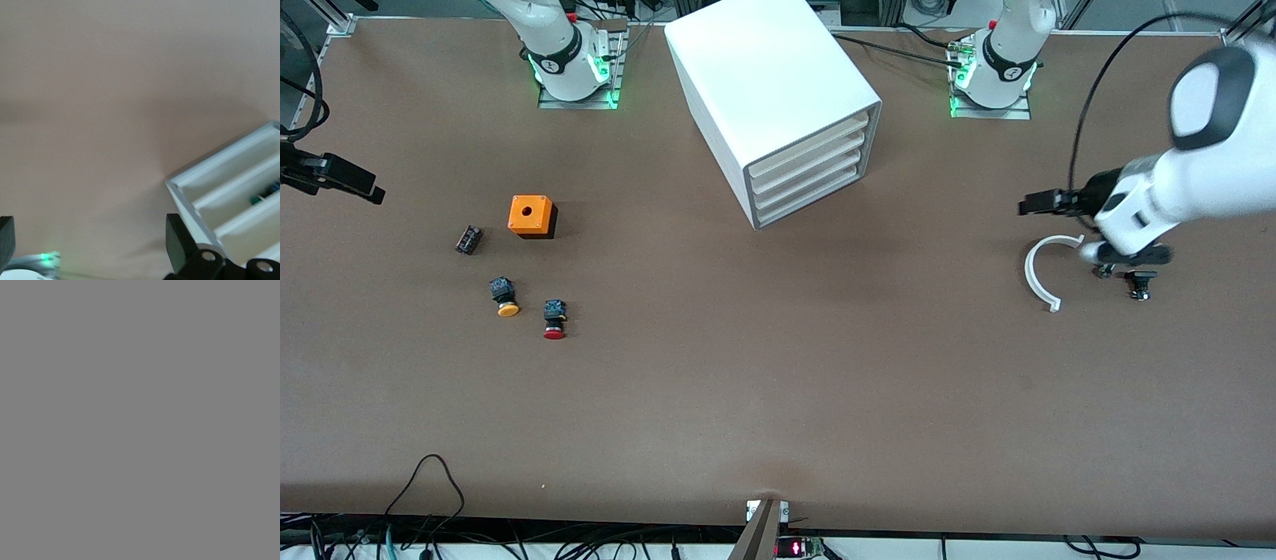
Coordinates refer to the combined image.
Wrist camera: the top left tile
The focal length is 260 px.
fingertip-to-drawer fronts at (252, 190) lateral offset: Right: 11.0 inches.
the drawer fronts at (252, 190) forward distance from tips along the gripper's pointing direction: 12.2 inches.
